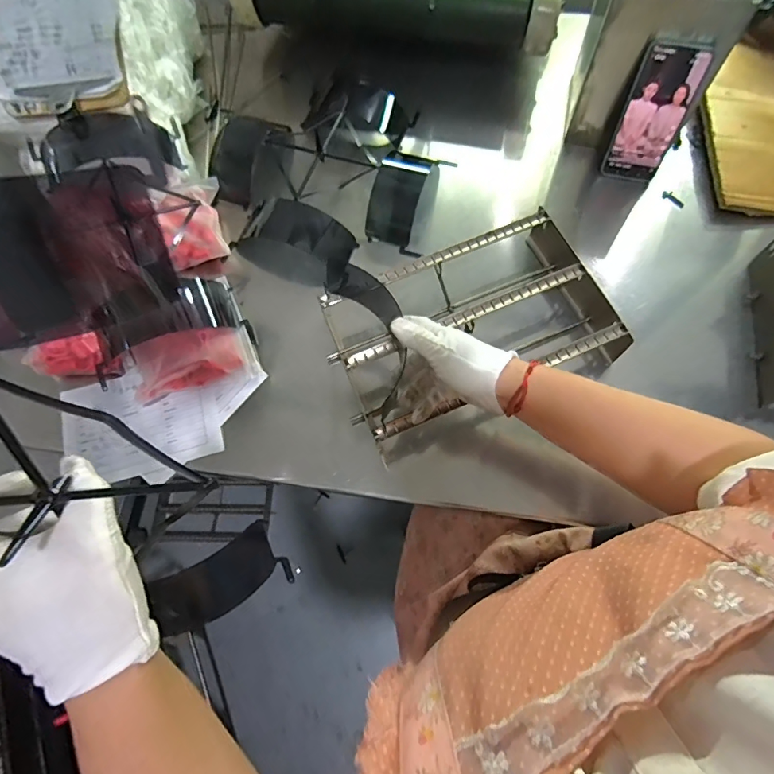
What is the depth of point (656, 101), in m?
0.574
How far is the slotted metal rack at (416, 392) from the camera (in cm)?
53.5
